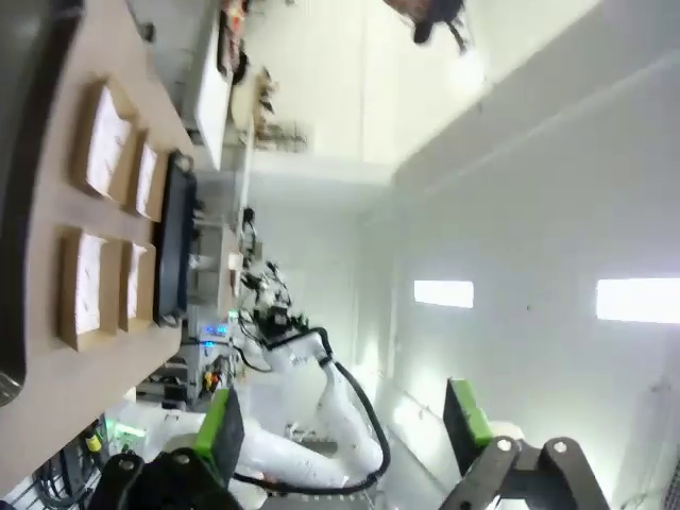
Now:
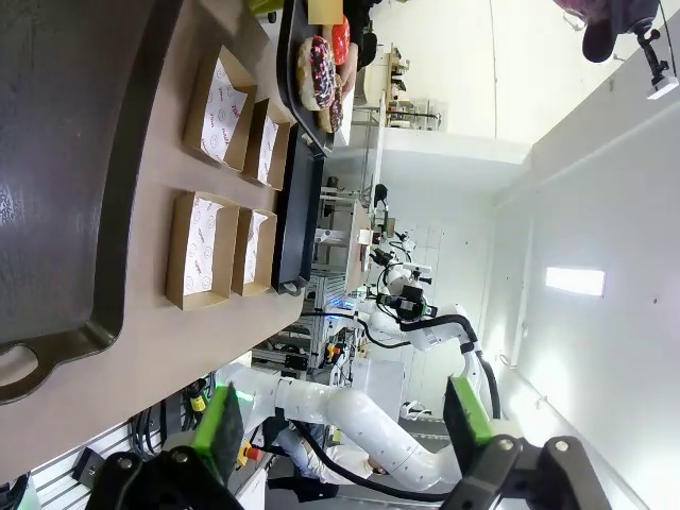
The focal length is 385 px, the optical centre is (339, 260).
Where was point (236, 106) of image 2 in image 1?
[119, 136]
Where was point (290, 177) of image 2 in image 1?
[167, 207]
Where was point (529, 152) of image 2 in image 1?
[396, 172]
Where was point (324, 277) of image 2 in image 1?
[196, 305]
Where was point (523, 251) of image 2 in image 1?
[390, 268]
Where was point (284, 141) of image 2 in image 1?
[162, 170]
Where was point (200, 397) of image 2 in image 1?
[94, 437]
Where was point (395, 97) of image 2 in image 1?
[263, 119]
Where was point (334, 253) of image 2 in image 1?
[202, 278]
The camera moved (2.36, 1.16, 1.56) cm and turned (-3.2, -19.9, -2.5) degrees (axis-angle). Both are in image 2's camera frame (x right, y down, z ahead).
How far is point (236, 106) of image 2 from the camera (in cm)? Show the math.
In image 1: (119, 136)
Lens distortion: too large to triangulate
Depth ~ 55.3 cm
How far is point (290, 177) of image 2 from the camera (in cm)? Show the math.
In image 1: (167, 207)
Lens distortion: too large to triangulate
Depth ~ 83.8 cm
